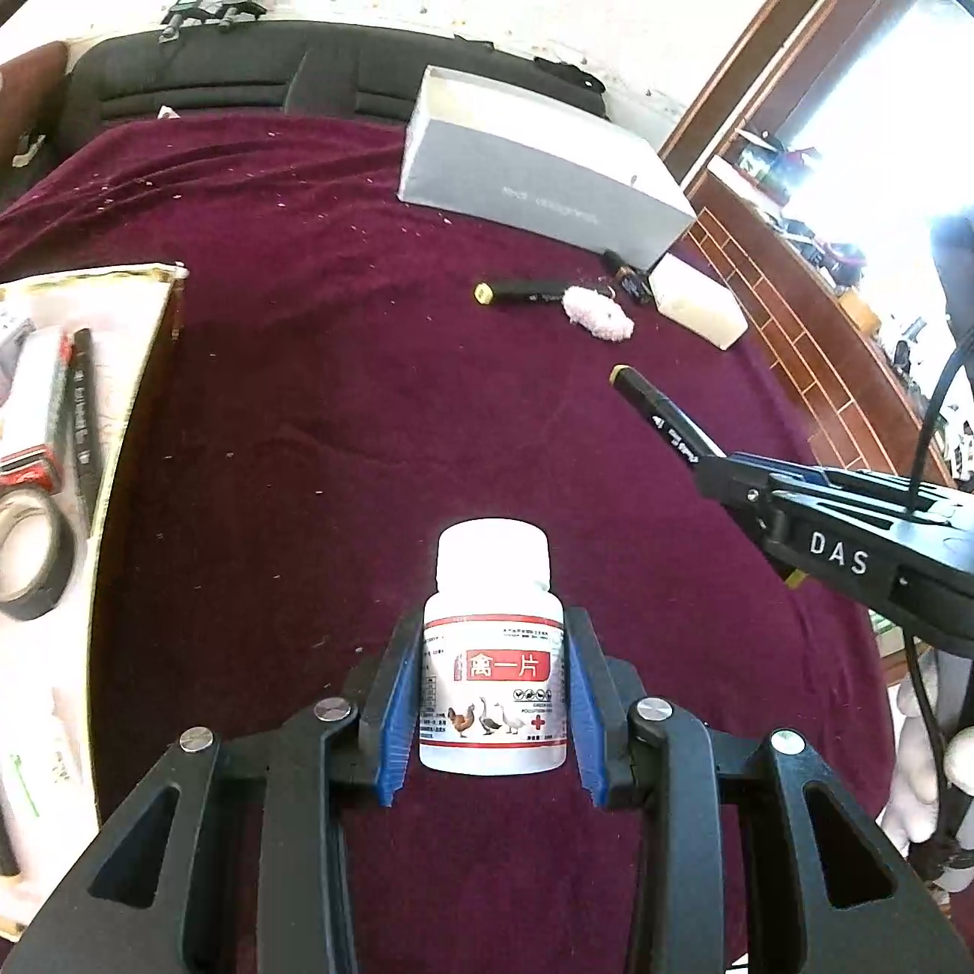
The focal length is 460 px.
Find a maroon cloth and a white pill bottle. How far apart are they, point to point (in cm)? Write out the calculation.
Maroon cloth: at (342, 410), depth ~ 22.2 cm
White pill bottle: at (492, 688), depth ~ 9.2 cm
Difference in the image plane ~ 11.5 cm
Depth difference = 22.2 - 9.2 = 13.0 cm
Distance = sqrt(difference in the image plane**2 + depth difference**2) = sqrt(11.5**2 + 13.0**2) = 17.4 cm
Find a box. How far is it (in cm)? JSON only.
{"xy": [492, 150], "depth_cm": 29.6}
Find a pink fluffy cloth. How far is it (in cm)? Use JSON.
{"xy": [588, 309], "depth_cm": 30.8}
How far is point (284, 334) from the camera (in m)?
0.231
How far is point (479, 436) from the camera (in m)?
0.247
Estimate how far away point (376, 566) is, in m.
0.192
